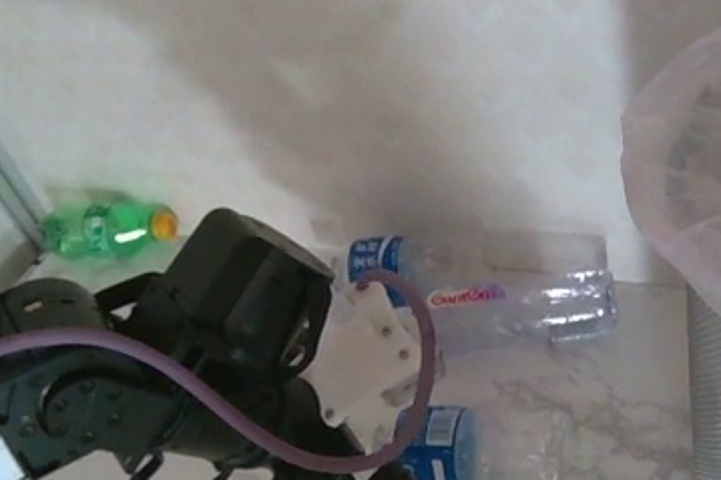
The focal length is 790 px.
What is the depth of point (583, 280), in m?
0.648
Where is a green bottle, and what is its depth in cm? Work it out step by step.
Location: (99, 229)
Opposite edges: (108, 201), (113, 257)
Apparent size = √((113 - 108)² + (257 - 201)²) = 56 px
Physical size ≈ 6.2 cm
Distance = focal length · physical size / apparent size = 790 · 6.2 / 56 = 87.5 cm
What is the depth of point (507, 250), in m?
0.699
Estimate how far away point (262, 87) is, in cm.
68.1
